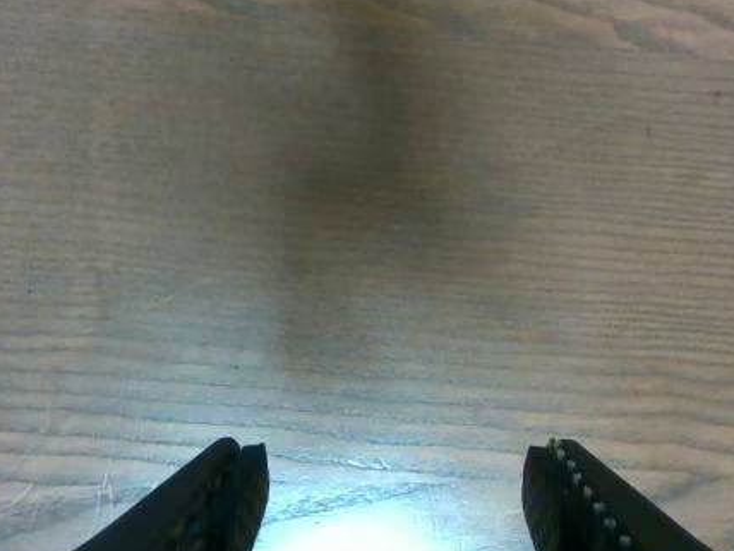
- depth of the spot at pixel column 278, row 447
[centimeters]
- 21.0 centimetres.
- Depth estimate for the spot at pixel column 407, row 438, please. [centimeters]
- 21.3 centimetres.
- Say the depth of the spot at pixel column 481, row 508. [centimeters]
- 21.3 centimetres.
- What's the range from the camera to the spot at pixel column 565, row 326? [centimeters]
- 22.1 centimetres.
- What's the camera's distance to the spot at pixel column 530, row 397? [centimeters]
- 21.8 centimetres.
- I need the actual distance from the spot at pixel column 407, row 438 to the spot at pixel column 223, row 292, not the on-screen one. [centimeters]
- 8.9 centimetres.
